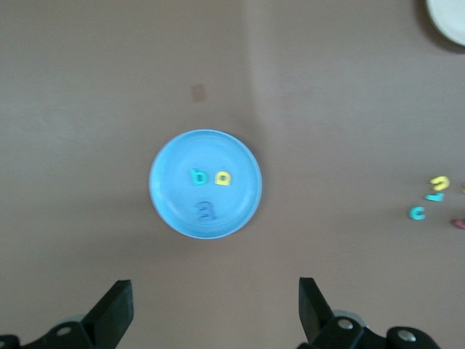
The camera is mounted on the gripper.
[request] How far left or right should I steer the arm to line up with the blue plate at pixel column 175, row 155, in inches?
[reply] left by 3.8
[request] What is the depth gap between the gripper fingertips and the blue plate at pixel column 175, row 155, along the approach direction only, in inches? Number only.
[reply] 13.9
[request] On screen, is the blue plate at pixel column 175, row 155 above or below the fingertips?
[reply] above
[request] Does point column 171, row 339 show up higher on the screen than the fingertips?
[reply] no
